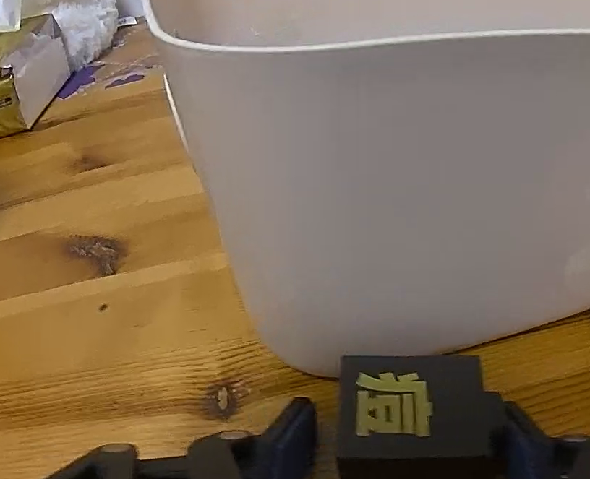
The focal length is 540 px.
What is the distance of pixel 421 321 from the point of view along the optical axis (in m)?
0.148

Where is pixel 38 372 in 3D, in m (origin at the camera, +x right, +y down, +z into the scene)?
(-0.105, 0.049, 0.193)

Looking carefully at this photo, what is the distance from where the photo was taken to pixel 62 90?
0.410m

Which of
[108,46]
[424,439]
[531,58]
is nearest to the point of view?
[531,58]

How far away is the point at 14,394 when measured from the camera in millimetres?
186

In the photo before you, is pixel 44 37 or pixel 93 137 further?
pixel 44 37

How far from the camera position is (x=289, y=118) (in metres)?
0.097

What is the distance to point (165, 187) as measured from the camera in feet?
0.902

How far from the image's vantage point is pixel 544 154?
0.360ft

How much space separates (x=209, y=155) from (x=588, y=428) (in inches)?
5.46

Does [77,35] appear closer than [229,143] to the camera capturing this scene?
No

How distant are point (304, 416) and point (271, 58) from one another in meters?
0.087

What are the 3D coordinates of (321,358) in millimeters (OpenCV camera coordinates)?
(7, 35, 157)

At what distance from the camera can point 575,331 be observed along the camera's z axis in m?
0.173

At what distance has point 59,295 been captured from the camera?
0.225 meters

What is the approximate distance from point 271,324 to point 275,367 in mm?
33

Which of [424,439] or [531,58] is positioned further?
[424,439]

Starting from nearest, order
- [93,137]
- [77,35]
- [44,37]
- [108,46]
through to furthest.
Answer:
[93,137] → [44,37] → [77,35] → [108,46]

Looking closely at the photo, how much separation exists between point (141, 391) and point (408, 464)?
0.104 meters

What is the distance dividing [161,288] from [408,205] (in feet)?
0.440

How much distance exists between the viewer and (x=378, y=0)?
0.892ft

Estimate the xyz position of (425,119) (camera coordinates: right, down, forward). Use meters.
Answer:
(0.024, -0.023, 0.099)

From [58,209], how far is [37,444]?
0.143 meters
